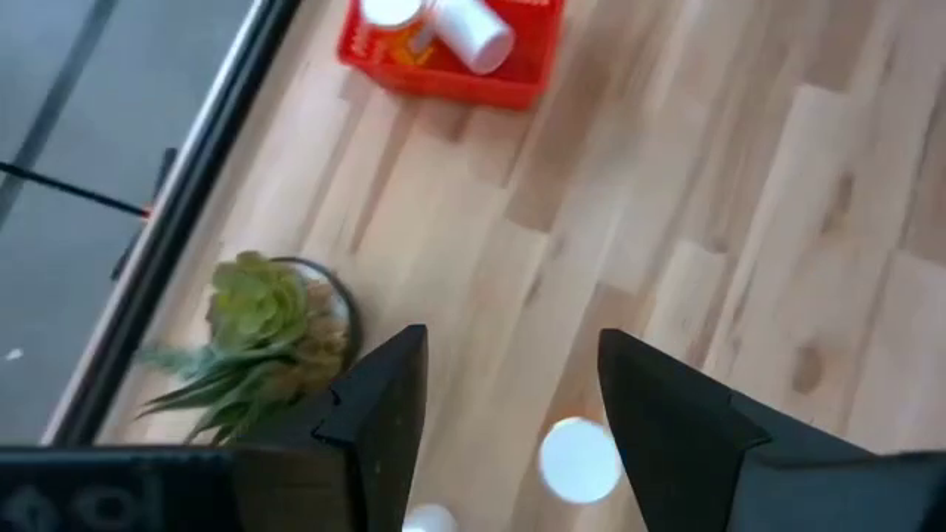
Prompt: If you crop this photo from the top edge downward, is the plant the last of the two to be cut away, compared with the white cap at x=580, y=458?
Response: no

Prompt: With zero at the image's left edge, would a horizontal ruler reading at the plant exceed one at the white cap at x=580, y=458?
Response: no

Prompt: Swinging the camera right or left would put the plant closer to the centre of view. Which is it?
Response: left

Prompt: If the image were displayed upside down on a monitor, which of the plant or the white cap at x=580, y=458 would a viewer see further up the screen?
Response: the white cap

